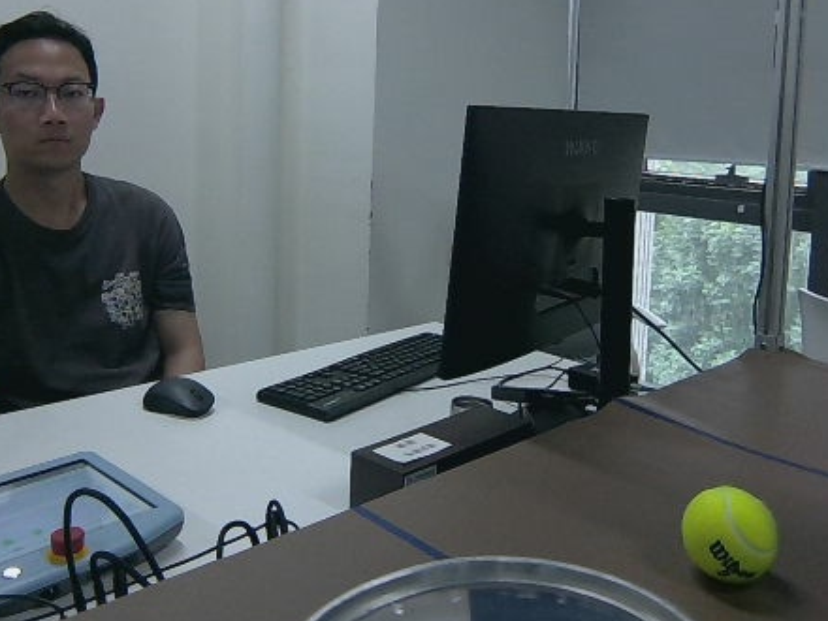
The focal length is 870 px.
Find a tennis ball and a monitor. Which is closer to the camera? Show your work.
Tennis ball: pixel (729, 531), depth ≈ 62.8 cm
Monitor: pixel (550, 177), depth ≈ 111.8 cm
Comparison: 62.8 < 111.8
Closer: tennis ball
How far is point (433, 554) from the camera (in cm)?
67.1
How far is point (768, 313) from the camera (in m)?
1.269
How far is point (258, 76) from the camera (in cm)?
257.4
